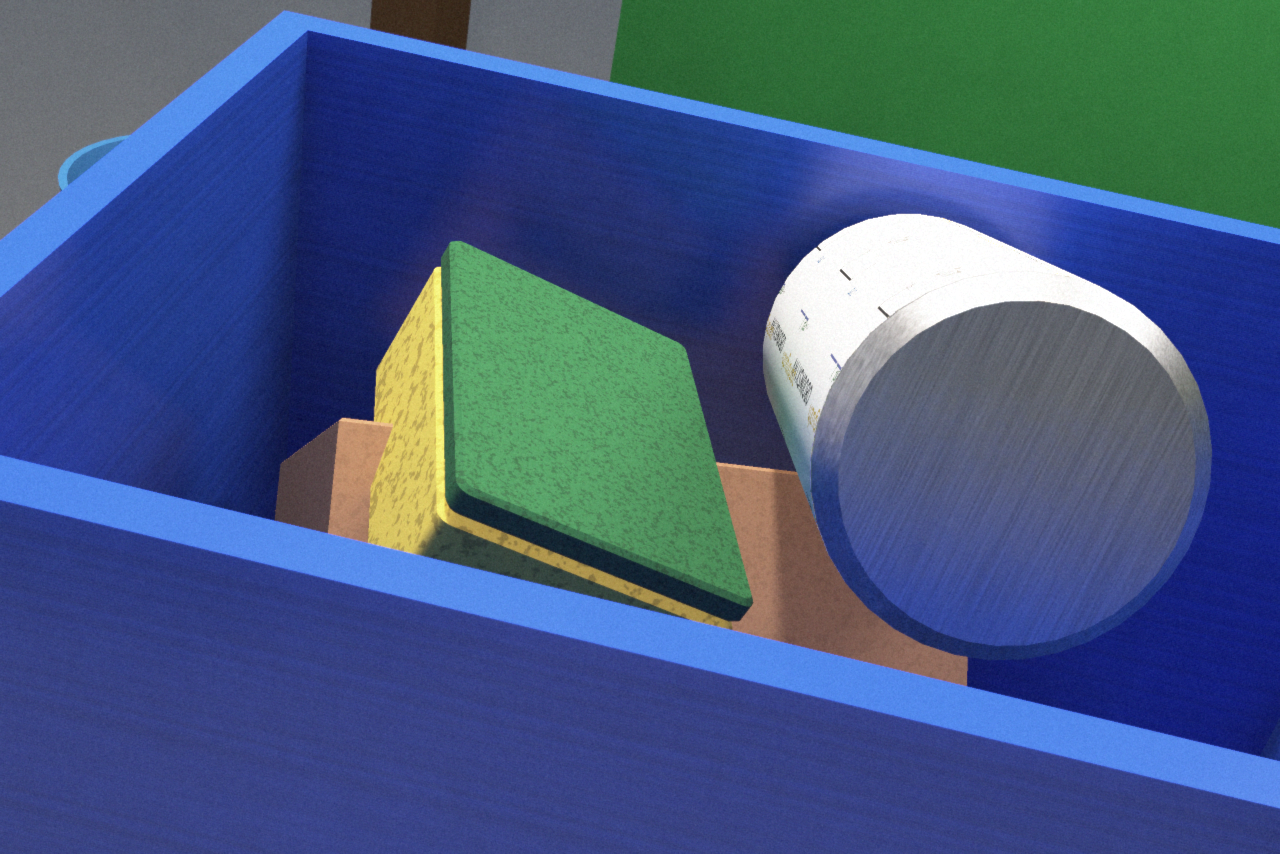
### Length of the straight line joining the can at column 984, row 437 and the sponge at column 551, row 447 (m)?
They're about 0.080 m apart.

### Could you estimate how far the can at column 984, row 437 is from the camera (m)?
Roughly 0.254 m from the viewpoint.

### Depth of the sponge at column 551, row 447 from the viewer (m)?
0.289 m from the camera.

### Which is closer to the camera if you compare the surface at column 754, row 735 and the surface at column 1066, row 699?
The closer one is the surface at column 754, row 735.

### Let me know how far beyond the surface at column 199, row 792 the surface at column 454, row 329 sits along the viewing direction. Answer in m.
Depth difference is 0.072 m.

